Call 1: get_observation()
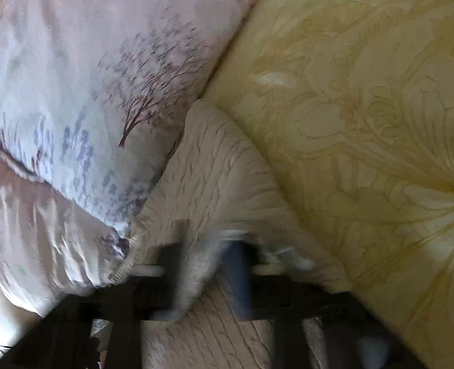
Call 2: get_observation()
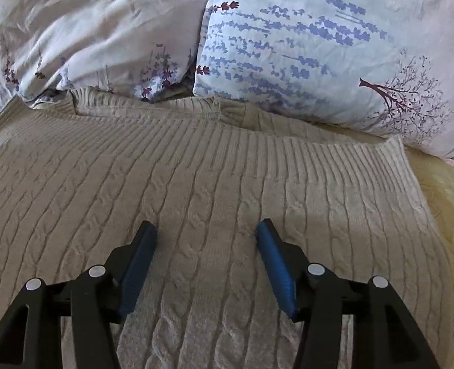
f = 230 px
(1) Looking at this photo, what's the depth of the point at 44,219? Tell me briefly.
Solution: Maybe 10.3 cm.
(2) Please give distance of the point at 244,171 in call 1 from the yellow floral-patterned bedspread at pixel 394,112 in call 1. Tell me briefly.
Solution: About 9.9 cm.
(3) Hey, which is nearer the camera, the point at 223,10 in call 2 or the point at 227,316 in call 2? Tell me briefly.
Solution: The point at 227,316 in call 2, it seems.
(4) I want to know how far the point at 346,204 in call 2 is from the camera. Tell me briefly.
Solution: Estimated at 13.4 cm.
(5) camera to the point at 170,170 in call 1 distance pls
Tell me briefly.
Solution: The depth is 23.5 cm.
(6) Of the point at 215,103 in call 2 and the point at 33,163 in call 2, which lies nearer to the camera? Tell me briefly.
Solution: The point at 33,163 in call 2.
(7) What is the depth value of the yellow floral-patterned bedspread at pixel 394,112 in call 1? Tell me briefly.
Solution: Around 8.3 cm.
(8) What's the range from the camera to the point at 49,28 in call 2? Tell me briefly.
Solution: It's roughly 14.9 cm from the lens.
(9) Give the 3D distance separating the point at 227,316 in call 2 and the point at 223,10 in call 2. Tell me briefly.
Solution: It's about 22.8 cm.
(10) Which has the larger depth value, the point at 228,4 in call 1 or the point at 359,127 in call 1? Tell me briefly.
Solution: The point at 228,4 in call 1 sits farther back.
